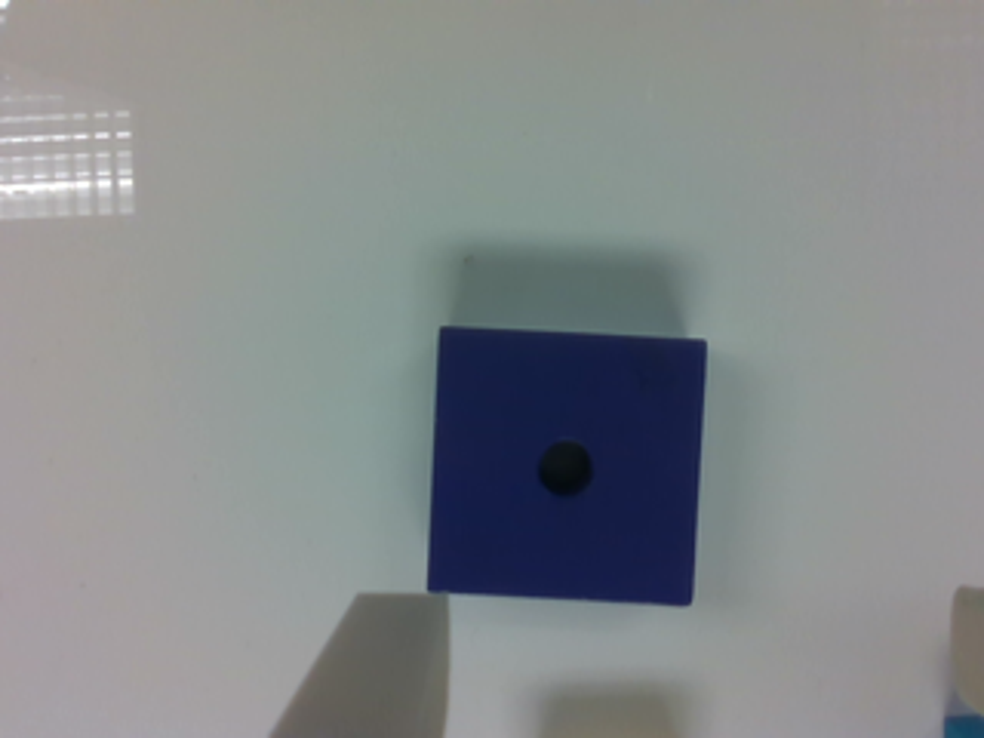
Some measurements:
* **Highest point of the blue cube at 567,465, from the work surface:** 3cm
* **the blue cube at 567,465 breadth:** 8cm
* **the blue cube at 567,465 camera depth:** 29cm
